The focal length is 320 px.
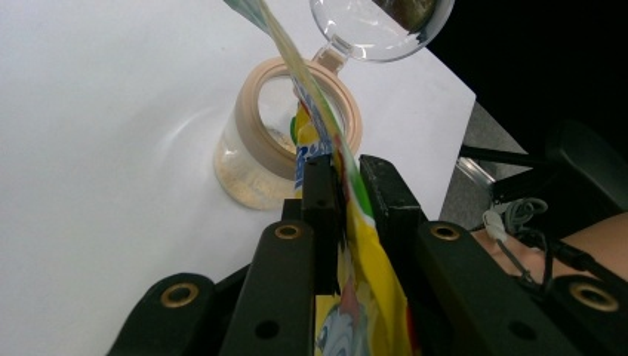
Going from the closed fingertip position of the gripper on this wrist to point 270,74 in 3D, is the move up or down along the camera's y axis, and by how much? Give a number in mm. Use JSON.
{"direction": "up", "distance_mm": 64}

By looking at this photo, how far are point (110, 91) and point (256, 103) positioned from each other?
0.13m

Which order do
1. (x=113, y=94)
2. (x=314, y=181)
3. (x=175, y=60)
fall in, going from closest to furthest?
(x=314, y=181)
(x=113, y=94)
(x=175, y=60)

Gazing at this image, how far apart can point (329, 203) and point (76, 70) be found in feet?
0.82

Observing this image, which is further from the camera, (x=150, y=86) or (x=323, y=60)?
(x=150, y=86)

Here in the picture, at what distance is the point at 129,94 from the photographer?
0.24m

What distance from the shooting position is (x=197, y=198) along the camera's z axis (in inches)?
9.54

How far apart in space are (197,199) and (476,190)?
1.43m

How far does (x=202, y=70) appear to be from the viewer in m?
0.28

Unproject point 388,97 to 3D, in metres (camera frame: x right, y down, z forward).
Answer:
(0.086, -0.093, 0.369)

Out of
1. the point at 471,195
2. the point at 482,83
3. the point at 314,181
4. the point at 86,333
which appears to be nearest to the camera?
the point at 314,181

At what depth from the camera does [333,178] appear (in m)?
0.10

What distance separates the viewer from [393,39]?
7.64 inches

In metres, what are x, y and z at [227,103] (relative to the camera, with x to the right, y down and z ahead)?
(-0.075, -0.065, 0.278)

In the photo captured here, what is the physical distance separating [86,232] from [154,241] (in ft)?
0.13

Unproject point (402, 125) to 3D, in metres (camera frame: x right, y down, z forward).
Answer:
(0.100, -0.060, 0.364)

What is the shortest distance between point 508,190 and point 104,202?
5.021 ft

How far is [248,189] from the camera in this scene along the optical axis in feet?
0.80

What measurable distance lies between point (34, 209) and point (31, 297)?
52 millimetres

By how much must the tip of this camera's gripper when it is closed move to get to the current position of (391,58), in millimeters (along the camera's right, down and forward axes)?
(38, -76, 87)

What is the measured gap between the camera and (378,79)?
37.1 cm

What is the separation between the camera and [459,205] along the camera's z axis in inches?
53.34

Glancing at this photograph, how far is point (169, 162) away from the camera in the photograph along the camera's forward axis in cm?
24.2

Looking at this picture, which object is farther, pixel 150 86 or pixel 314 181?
pixel 150 86

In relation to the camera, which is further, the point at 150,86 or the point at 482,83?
the point at 482,83

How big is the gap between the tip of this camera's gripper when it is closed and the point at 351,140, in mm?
98

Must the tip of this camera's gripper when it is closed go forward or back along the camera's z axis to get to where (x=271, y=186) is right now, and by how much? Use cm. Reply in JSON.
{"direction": "forward", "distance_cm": 10.3}
